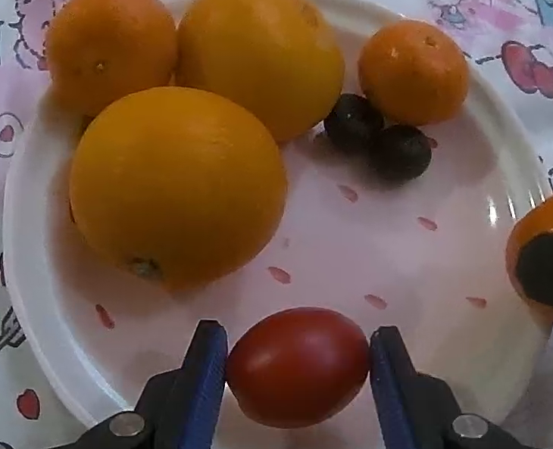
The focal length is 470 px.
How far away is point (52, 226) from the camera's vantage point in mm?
139

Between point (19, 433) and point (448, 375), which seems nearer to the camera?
point (19, 433)

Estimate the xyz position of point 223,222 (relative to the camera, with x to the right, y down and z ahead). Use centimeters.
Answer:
(-1.4, -0.1, 12.0)

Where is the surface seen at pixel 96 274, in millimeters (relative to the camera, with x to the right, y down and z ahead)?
(-59, 16, 144)

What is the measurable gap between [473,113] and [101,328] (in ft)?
0.547

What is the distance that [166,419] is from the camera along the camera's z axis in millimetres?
82

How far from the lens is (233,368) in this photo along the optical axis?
0.114 meters

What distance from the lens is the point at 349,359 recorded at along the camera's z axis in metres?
0.112

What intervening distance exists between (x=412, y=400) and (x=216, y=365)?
0.047 m

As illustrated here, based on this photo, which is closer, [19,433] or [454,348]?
[19,433]

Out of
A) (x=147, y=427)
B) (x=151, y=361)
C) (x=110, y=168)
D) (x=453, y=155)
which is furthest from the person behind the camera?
(x=453, y=155)

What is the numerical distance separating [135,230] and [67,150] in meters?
0.056

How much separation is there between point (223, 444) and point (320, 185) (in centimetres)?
10.1

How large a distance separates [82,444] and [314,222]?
0.121 meters

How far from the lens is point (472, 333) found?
0.157 metres

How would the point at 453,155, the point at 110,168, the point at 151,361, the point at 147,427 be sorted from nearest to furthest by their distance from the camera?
the point at 147,427
the point at 110,168
the point at 151,361
the point at 453,155

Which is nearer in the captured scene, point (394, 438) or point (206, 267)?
point (394, 438)

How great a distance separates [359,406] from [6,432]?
120 mm

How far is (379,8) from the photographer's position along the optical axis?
18.6 cm

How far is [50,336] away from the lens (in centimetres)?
12.1

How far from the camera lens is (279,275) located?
164mm

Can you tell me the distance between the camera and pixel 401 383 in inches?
3.63

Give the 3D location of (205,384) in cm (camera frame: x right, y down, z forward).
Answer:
(-1.5, 3.4, 9.4)
